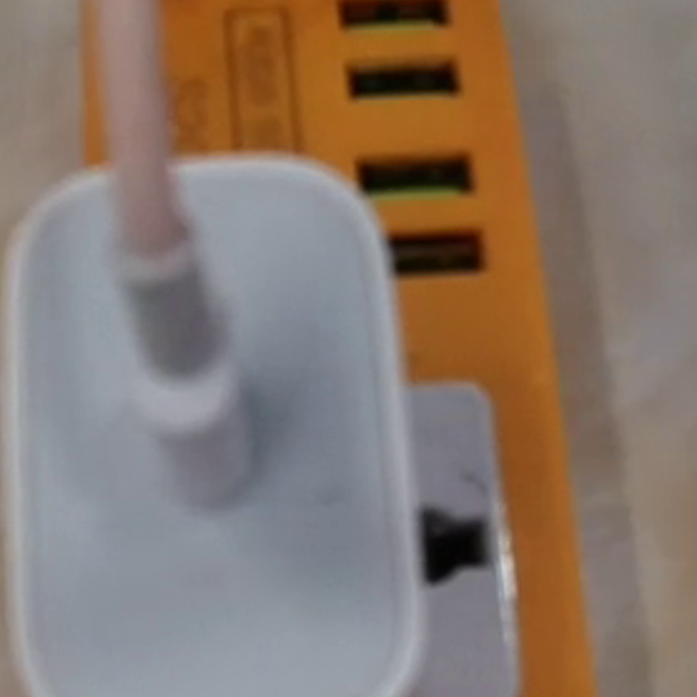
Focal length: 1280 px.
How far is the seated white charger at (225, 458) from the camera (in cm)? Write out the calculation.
True span ≈ 2.6 cm
Endpoints: (7, 474), (407, 445)
Span in pixels = sqrt((407 - 7)^2 + (474 - 445)^2) = 401 px
Distance from the camera = focal length * true span / span in pixels = 1280 * 2.6 / 401 = 8.3 cm
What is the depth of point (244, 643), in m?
0.079
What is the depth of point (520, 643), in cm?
11.9
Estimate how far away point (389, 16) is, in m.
0.138
